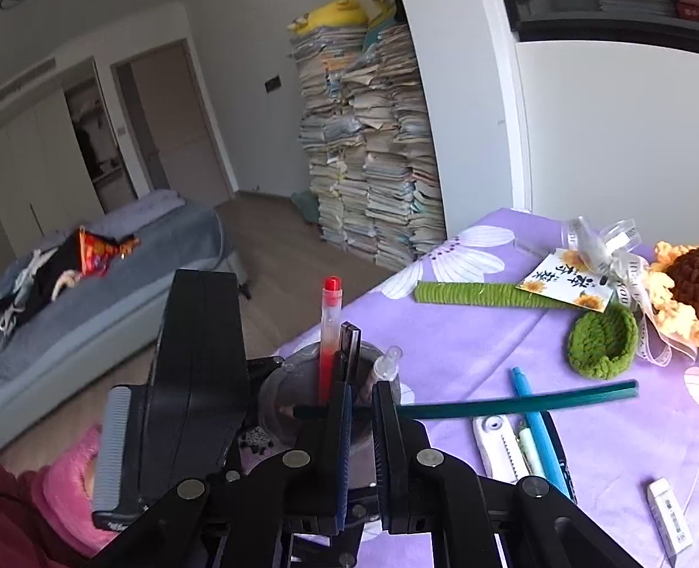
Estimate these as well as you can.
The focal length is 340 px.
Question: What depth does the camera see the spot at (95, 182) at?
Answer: 327.1 cm

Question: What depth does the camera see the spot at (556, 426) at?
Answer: 19.9 cm

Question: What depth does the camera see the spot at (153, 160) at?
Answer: 325.9 cm

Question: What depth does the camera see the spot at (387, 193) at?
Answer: 128.8 cm

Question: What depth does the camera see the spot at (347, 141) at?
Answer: 132.5 cm

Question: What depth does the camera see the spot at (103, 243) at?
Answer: 127.6 cm

